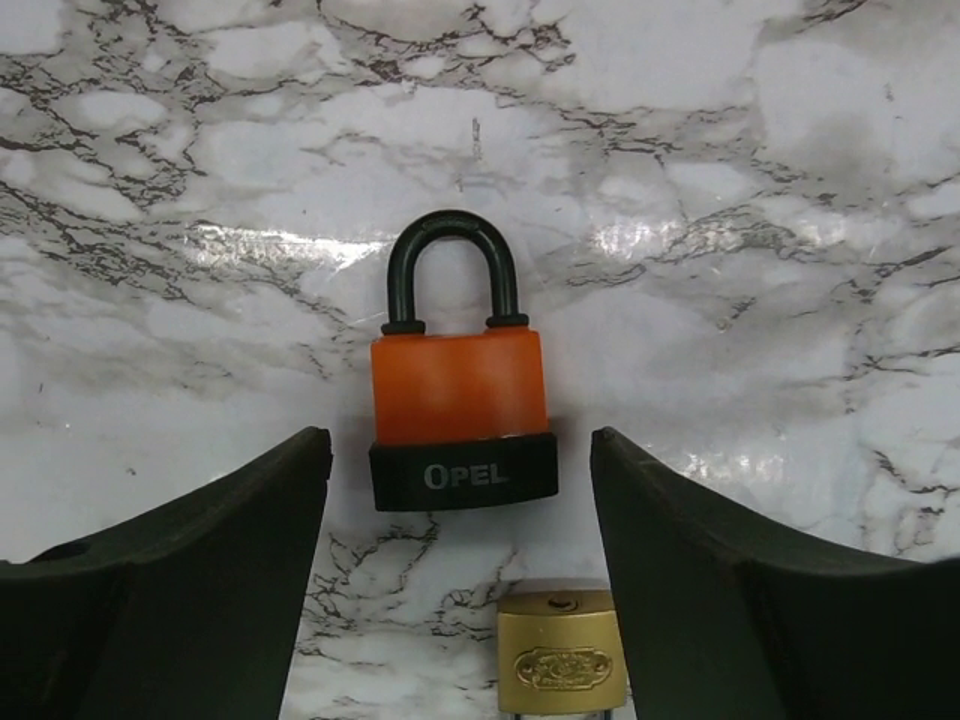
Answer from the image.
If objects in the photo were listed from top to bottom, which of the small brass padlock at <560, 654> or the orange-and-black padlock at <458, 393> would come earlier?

The orange-and-black padlock.

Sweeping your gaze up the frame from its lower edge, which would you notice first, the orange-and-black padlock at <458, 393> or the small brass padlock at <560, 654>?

The small brass padlock.

